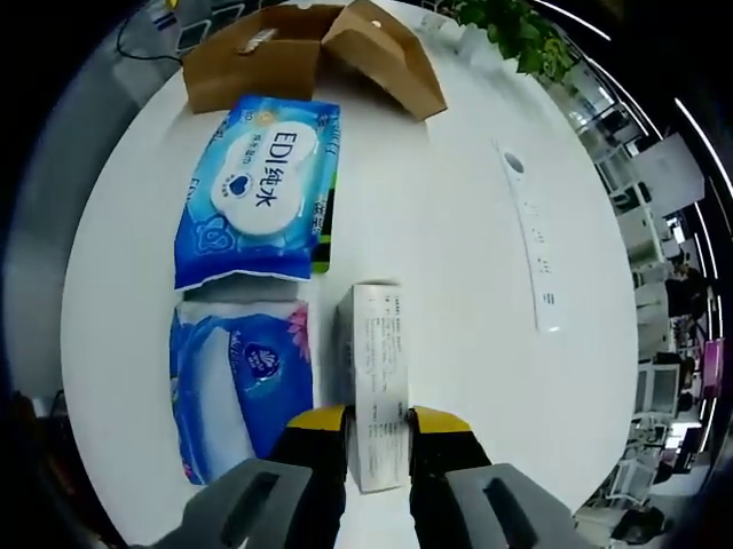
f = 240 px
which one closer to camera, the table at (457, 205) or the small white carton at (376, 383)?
The small white carton
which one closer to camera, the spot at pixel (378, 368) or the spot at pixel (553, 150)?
The spot at pixel (378, 368)
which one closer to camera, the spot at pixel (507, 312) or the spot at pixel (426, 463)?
The spot at pixel (426, 463)
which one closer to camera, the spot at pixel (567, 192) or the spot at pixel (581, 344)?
The spot at pixel (581, 344)
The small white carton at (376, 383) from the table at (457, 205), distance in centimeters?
Around 20.1 cm
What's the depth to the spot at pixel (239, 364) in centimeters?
Around 10.0 cm
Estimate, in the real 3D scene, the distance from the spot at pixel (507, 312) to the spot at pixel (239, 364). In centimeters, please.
Around 23.8 cm
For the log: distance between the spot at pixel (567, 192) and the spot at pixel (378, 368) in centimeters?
Around 50.5 cm
